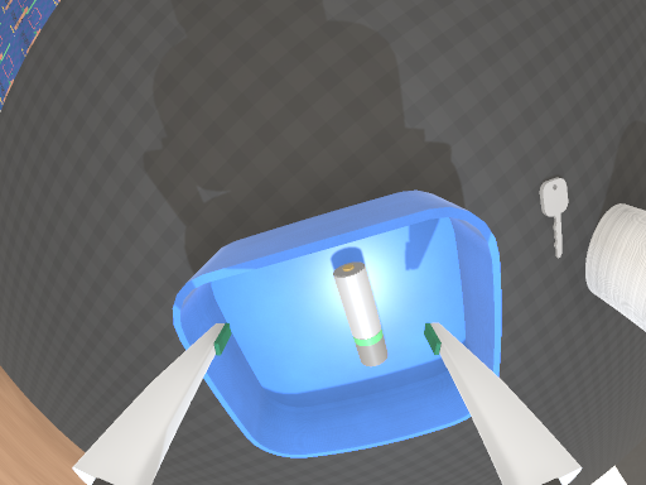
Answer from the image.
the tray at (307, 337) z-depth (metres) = 0.186
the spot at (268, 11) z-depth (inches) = 5.1
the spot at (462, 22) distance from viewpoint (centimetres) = 12.7
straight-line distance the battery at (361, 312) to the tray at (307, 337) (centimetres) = 4.8
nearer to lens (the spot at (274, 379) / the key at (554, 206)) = key at (554, 206)
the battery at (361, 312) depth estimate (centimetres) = 15.9
